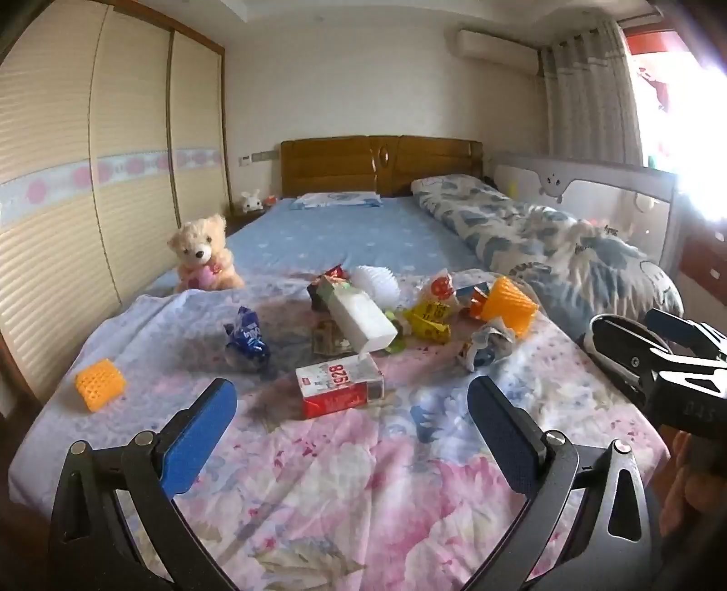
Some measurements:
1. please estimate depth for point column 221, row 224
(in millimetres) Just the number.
595
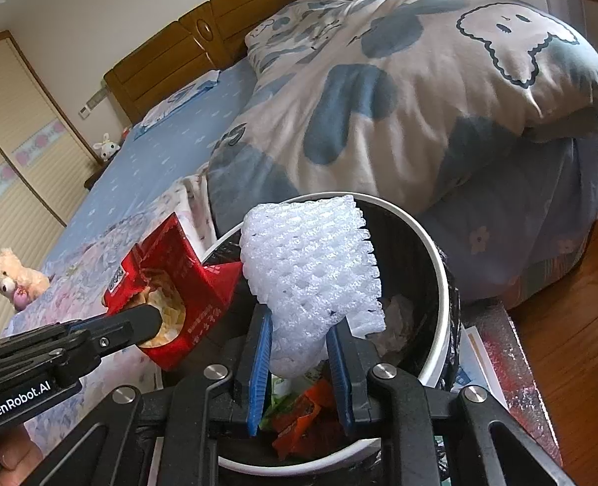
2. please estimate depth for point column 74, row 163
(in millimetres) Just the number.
2017
